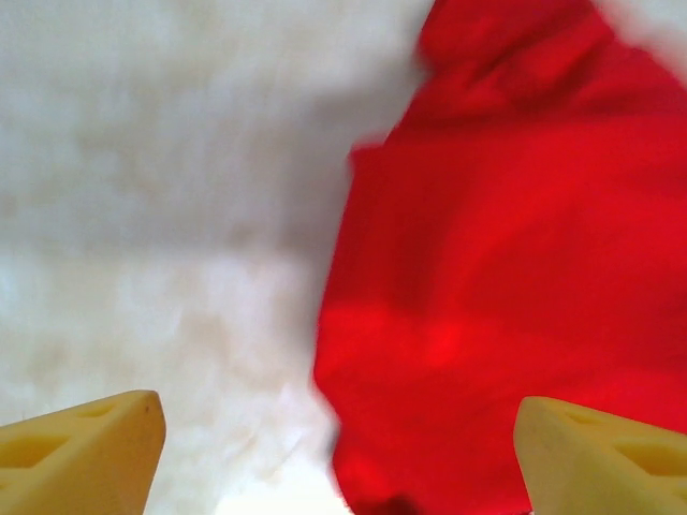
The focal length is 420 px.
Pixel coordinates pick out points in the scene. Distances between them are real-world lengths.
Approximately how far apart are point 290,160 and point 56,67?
133 mm

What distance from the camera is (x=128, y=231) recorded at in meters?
0.218

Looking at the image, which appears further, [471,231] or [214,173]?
[214,173]

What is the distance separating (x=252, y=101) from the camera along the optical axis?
0.752 ft

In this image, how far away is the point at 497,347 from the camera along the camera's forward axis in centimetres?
18.4

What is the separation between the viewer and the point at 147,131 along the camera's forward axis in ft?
0.731

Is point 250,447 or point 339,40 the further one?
point 339,40

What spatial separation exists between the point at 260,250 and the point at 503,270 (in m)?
0.120

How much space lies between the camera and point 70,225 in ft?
0.706

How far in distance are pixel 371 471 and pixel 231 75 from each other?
219 millimetres

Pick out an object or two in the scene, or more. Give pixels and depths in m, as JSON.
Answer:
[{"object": "red cloth", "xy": [505, 279], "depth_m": 0.185}]

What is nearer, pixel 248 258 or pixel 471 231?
pixel 471 231

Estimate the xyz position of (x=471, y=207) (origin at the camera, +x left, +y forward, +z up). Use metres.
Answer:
(-0.058, 0.182, 0.023)

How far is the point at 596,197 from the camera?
0.613 ft

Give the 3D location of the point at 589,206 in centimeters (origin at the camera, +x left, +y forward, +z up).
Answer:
(-11.3, 18.7, 2.4)

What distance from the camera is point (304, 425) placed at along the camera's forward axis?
8.53 inches

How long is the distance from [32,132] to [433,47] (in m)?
0.218

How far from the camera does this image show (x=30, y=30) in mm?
222
